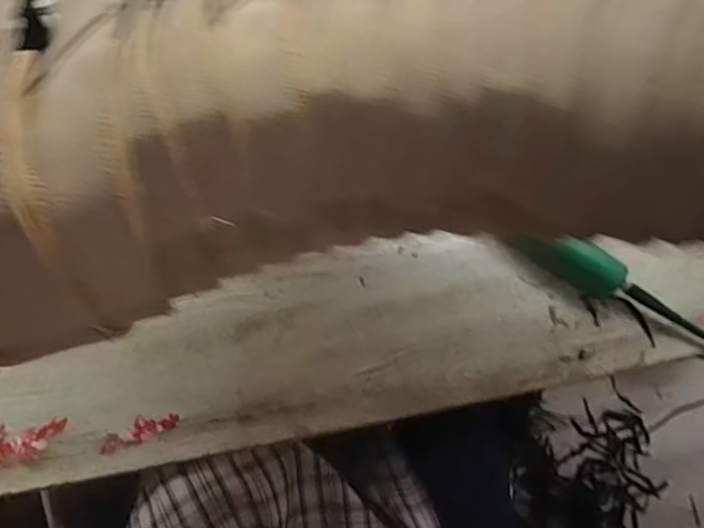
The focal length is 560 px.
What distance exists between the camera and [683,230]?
0.339 m

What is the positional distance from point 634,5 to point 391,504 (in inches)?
16.95

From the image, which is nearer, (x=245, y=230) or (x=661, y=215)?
(x=245, y=230)

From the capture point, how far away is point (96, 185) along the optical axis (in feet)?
0.719

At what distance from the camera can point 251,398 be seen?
491 mm

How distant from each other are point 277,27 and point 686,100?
199 mm

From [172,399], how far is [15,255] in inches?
11.61

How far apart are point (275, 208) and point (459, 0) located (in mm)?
154

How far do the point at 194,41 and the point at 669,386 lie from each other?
1.132 meters

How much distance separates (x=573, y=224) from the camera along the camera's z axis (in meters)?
0.334

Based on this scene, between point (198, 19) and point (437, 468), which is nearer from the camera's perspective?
point (198, 19)

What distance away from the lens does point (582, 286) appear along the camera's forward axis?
0.593 meters

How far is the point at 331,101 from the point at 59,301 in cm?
15.5

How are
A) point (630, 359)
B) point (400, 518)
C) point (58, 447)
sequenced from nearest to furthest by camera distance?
point (58, 447) → point (400, 518) → point (630, 359)

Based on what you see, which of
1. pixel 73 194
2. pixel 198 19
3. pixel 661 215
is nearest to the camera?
pixel 73 194

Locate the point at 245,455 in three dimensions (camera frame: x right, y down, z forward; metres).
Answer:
(-0.096, 0.169, 0.491)

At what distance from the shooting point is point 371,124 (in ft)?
0.898

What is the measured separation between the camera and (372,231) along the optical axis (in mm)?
327

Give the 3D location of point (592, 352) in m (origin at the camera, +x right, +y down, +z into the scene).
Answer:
(0.224, 0.083, 0.567)

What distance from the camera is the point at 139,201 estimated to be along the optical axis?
229 mm

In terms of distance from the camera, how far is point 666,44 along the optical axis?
0.293 metres

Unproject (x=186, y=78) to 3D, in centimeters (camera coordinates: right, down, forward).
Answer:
(-7.5, -8.4, 24.4)

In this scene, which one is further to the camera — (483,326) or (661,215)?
(483,326)
